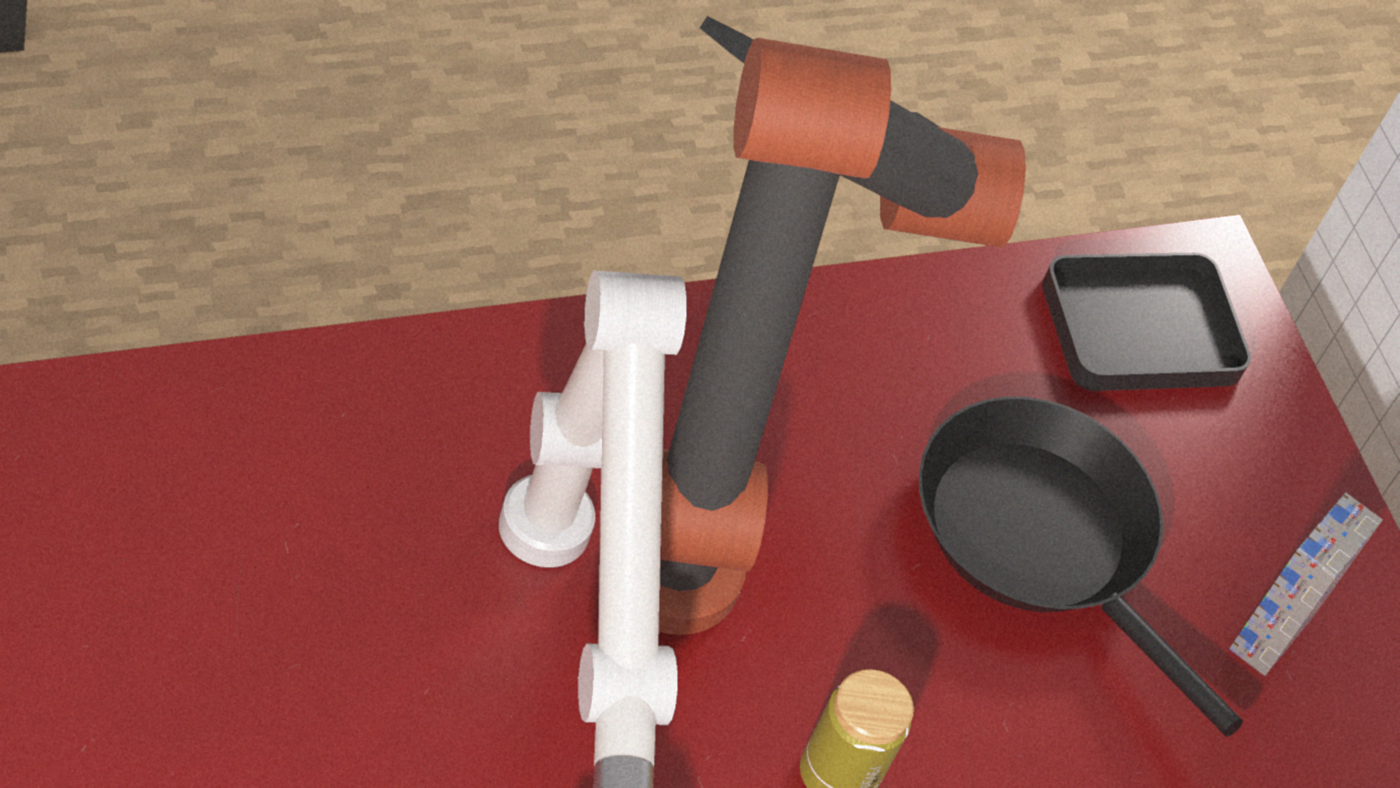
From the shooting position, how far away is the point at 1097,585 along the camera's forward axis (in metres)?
2.862

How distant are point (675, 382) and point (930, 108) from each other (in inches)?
60.82

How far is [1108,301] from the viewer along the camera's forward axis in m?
3.077

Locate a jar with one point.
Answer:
[858,732]

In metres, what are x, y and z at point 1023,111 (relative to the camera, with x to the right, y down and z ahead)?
(0.467, -0.408, 4.386)

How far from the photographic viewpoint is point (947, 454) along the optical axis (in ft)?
9.508

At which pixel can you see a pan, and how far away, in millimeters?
(1052,520), 2896 millimeters

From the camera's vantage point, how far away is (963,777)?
106.63 inches

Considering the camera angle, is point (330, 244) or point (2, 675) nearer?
point (2, 675)

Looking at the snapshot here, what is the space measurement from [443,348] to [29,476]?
1.349 feet

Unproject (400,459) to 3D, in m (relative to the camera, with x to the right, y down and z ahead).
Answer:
(-0.274, 0.060, 2.776)

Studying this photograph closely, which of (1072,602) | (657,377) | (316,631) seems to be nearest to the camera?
(657,377)

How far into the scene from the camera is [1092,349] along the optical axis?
303.5 centimetres

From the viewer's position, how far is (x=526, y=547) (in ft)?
8.924

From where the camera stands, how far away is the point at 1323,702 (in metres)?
2.845

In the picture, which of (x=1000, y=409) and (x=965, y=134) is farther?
(x=1000, y=409)

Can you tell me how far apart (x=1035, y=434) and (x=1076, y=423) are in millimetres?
41

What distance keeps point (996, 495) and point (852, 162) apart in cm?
59.5

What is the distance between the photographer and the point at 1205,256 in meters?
3.110
